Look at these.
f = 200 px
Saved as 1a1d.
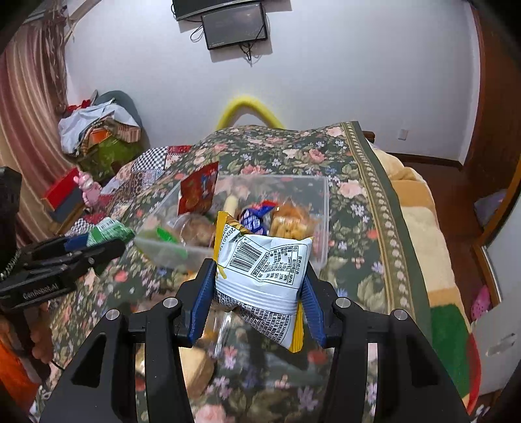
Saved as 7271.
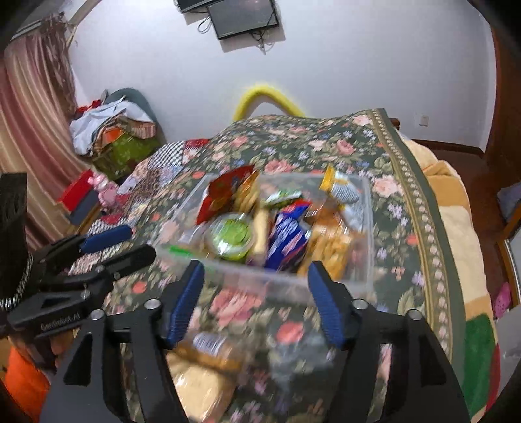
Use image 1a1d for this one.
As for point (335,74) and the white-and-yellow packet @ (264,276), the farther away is point (335,74).
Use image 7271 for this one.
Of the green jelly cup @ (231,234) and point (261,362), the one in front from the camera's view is point (261,362).
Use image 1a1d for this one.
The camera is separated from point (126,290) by 273 millimetres.
